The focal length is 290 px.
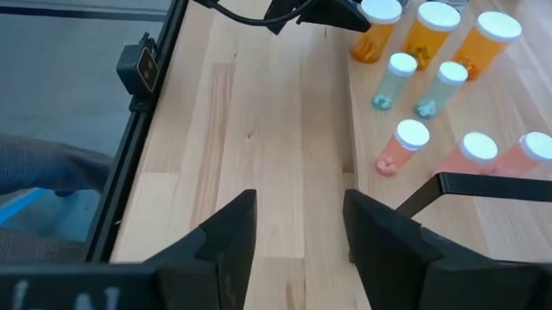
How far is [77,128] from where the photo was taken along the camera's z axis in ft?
4.55

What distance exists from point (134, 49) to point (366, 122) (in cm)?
29.0

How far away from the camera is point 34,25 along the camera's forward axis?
69.34 inches

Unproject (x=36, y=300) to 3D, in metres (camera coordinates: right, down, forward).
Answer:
(-0.031, 0.019, 0.036)

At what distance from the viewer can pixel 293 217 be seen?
30.5 cm

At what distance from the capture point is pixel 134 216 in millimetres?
299

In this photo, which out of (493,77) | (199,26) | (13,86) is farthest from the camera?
(13,86)

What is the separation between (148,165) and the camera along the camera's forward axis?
331 millimetres

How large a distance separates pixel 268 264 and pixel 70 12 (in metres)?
2.28

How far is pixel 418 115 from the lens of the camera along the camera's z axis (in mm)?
324

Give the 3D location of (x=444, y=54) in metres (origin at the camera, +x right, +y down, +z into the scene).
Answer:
(0.225, -0.134, 0.383)

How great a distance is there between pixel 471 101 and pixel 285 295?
0.31 meters

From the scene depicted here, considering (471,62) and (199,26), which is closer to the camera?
(471,62)

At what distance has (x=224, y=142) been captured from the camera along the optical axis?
350mm

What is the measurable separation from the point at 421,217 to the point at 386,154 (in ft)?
0.22

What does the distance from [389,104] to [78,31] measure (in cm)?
207.9

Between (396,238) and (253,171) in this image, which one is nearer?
(396,238)

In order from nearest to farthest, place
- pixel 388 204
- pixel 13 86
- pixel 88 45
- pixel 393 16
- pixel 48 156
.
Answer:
1. pixel 388 204
2. pixel 393 16
3. pixel 48 156
4. pixel 13 86
5. pixel 88 45

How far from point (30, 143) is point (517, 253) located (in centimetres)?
93.1

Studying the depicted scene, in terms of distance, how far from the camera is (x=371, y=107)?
0.33 m

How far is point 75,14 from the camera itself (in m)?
1.83

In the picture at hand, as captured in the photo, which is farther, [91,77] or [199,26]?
[91,77]

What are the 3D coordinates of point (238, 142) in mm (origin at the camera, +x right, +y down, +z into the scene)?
(-46, -15, 351)
